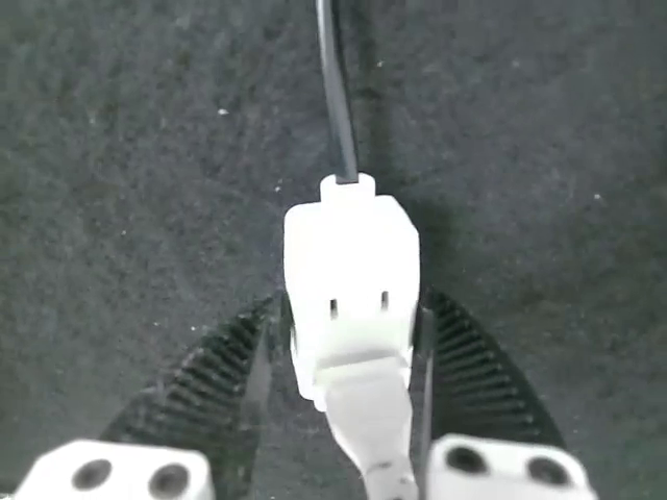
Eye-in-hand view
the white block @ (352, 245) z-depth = 10.5 cm
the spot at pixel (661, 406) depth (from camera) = 14.5 cm
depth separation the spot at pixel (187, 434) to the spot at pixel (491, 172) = 2.8 cm
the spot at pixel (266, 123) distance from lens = 11.0 cm
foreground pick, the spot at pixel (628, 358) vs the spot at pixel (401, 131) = The spot at pixel (401, 131)
